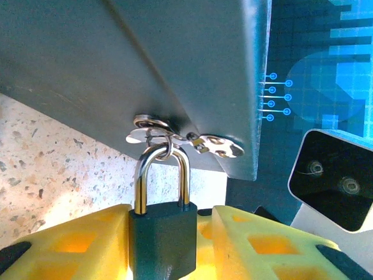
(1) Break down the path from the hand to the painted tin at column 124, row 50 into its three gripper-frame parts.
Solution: 1.0 cm left, 6.4 cm up, 1.6 cm back
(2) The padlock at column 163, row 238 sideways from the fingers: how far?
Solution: 0.3 cm left
